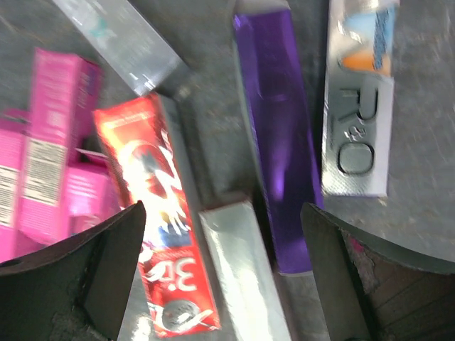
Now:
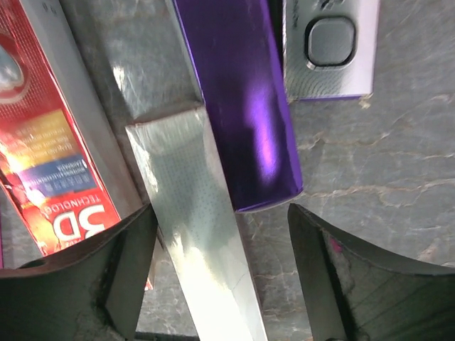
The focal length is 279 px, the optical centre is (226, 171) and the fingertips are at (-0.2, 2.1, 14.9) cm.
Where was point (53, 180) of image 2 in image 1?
[164, 237]
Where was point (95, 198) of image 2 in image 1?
[189, 253]
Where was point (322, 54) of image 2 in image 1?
[350, 166]
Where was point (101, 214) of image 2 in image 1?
[191, 265]
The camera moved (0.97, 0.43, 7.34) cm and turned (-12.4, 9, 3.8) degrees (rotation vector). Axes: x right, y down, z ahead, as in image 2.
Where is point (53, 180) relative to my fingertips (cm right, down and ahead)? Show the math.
Match in image 1: (164, 237)
Lens distortion: small
Corrected for the turn = (164, 237) rotated by (12.4, -9, -3.8) degrees = (121, 182)
Shift in x = 121 − 53 = 68 px
Pixels from centre = 121 − 226 = -105 px
Depth = (focal length × move right − pixels from centre × move ahead) ÷ shift = (279 × 0.97 − (-105) × 7.34) ÷ 68 = (270.63 − (-770.7)) ÷ 68 = 1041.33 ÷ 68 = 15.3 cm
Right of the camera = (x − centre x) × depth ÷ focal length = (53 − 226) × 15.3 ÷ 279 = -9.5 cm
Down from the camera = (y − centre y) × depth ÷ focal length = (180 − 171) × 15.3 ÷ 279 = 0.5 cm
From the fingertips = (right, down, depth) − fingertips = (-9.5, 0.5, 15.3) − (-0.2, 2.1, 14.9) = (-9.3, -1.6, 0.4) cm
Between the fingers? no
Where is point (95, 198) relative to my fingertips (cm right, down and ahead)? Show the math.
Match in image 1: (189, 253)
Lens distortion: small
Corrected for the turn = (189, 253) rotated by (12.4, -9, -3.8) degrees = (149, 196)
Shift in x = 149 − 95 = 54 px
Pixels from centre = 149 − 226 = -77 px
Depth = (focal length × move right − pixels from centre × move ahead) ÷ shift = (279 × 0.97 − (-77) × 7.34) ÷ 54 = (270.63 − (-565.18)) ÷ 54 = 835.81 ÷ 54 = 15.5 cm
Right of the camera = (x − centre x) × depth ÷ focal length = (95 − 226) × 15.5 ÷ 279 = -7.3 cm
Down from the camera = (y − centre y) × depth ÷ focal length = (198 − 171) × 15.5 ÷ 279 = 1.5 cm
From the fingertips = (right, down, depth) − fingertips = (-7.3, 1.5, 15.5) − (-0.2, 2.1, 14.9) = (-7.1, -0.6, 0.6) cm
Between the fingers? no
